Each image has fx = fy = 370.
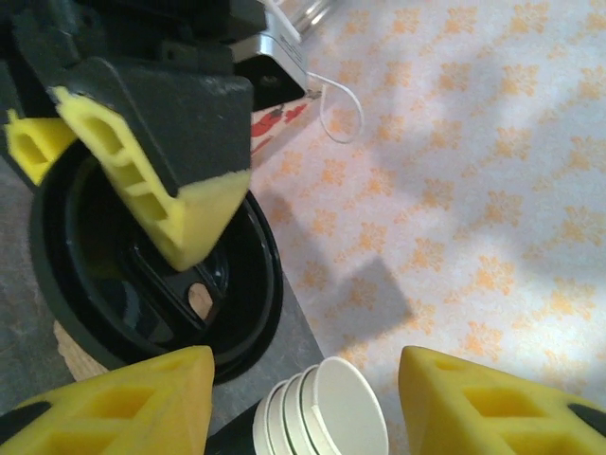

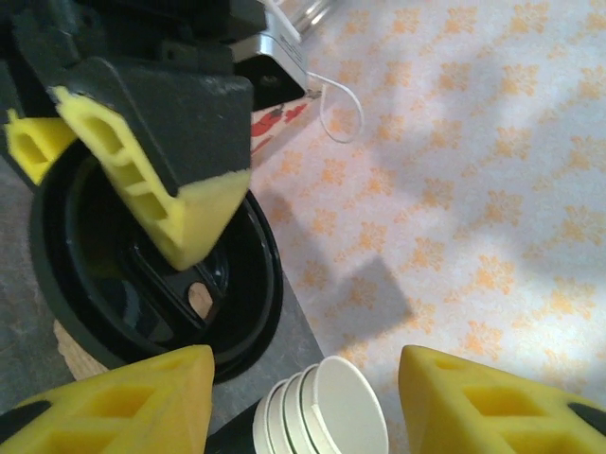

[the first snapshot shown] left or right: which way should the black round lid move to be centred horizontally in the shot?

right

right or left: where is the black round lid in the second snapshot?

left

